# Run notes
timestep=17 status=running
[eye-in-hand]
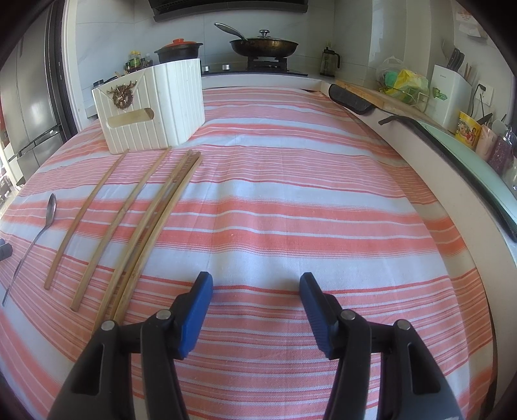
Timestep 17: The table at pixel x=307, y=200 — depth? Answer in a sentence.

From where the picture was taken, the table at pixel x=307, y=200 is about 0.174 metres away.

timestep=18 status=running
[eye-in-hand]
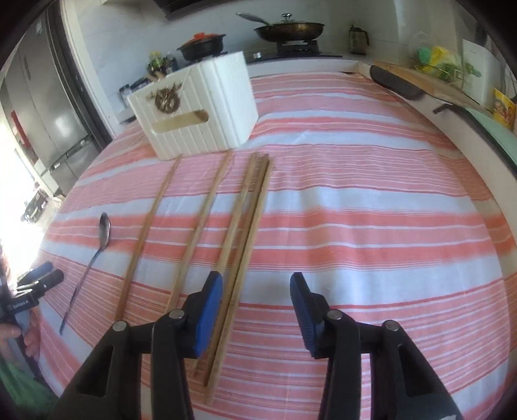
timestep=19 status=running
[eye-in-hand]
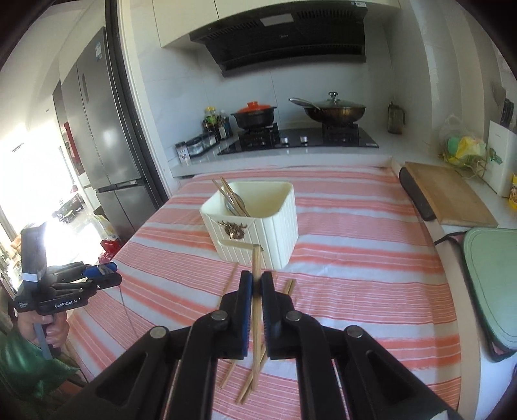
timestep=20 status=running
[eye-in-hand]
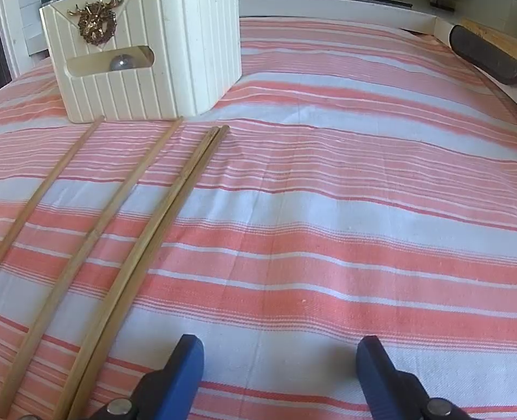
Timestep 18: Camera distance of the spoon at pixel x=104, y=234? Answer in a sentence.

By my estimate, the spoon at pixel x=104, y=234 is 0.194 metres from the camera.

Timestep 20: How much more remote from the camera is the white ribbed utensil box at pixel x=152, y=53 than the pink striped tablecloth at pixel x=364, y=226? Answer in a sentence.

From the viewpoint, the white ribbed utensil box at pixel x=152, y=53 is farther than the pink striped tablecloth at pixel x=364, y=226 by approximately 0.060 metres.

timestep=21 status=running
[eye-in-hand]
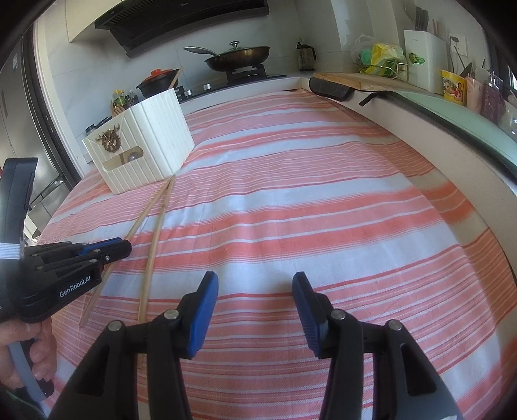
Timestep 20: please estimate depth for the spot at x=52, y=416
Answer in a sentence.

By my estimate, the spot at x=52, y=416 is 0.093 metres from the camera.

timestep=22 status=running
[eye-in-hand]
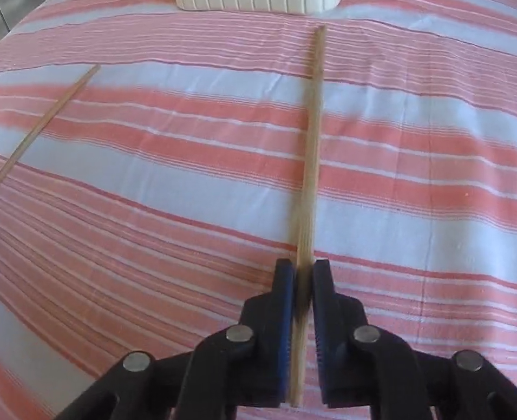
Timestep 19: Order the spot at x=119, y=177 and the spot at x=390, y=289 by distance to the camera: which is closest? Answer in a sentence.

For the spot at x=119, y=177 versus the spot at x=390, y=289, closer to the camera is the spot at x=390, y=289.

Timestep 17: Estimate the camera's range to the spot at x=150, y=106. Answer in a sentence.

The spot at x=150, y=106 appears at a camera distance of 0.201 metres.

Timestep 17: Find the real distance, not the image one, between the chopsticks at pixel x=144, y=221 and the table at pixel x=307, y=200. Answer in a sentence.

Taking depth into account, the chopsticks at pixel x=144, y=221 and the table at pixel x=307, y=200 are 0.146 metres apart.

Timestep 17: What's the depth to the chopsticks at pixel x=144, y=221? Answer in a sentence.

Looking through the camera, the chopsticks at pixel x=144, y=221 are about 0.155 metres away.

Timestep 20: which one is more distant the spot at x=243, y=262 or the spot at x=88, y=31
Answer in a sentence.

Measured from the camera, the farther of the spot at x=243, y=262 and the spot at x=88, y=31 is the spot at x=88, y=31.

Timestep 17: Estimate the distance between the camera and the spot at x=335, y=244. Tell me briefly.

The depth of the spot at x=335, y=244 is 0.142 metres.

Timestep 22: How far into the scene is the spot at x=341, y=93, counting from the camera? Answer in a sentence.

The photo places the spot at x=341, y=93 at a depth of 0.178 metres.

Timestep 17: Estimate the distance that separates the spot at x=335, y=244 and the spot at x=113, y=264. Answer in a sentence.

The spot at x=113, y=264 lies at a distance from the spot at x=335, y=244 of about 0.174 metres.

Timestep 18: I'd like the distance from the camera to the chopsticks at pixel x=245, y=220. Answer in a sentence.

The chopsticks at pixel x=245, y=220 lie at roughly 0.173 metres from the camera.

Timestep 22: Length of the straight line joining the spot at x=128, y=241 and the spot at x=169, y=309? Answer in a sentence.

The actual distance between the spot at x=128, y=241 and the spot at x=169, y=309 is close to 0.040 metres.

